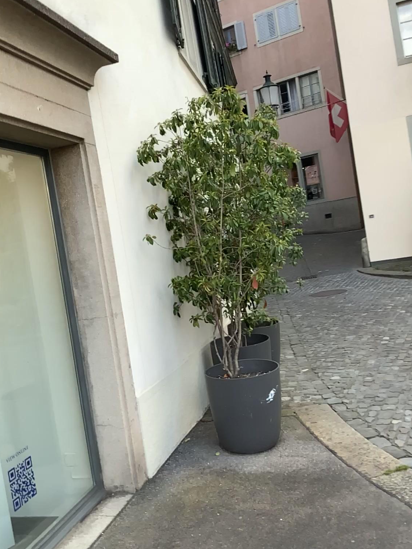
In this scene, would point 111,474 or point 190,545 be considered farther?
point 111,474

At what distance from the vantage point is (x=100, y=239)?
11.8 ft

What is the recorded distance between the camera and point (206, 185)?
4374 millimetres

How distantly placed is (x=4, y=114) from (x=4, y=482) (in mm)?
2410

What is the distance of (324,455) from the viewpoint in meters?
3.79

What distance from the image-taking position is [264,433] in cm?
396

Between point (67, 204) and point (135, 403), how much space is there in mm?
1326

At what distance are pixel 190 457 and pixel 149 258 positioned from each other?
1.41m

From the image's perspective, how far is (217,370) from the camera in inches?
167

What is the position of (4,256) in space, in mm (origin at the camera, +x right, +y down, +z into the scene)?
(-1312, -121, 3793)

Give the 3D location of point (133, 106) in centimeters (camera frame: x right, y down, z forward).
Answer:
(-56, -129, 440)

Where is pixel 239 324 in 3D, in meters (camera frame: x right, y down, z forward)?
(0.25, 0.37, 4.31)

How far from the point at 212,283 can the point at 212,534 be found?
1.83 metres

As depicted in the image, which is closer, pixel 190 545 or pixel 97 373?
pixel 190 545

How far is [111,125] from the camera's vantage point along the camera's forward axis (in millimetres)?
3935

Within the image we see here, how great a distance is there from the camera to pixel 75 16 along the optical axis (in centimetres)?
360

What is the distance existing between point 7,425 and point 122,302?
3.78 feet

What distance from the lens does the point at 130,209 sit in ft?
13.3

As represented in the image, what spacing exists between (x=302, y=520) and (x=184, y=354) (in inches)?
77.5

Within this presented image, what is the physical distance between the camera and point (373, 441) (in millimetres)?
3899
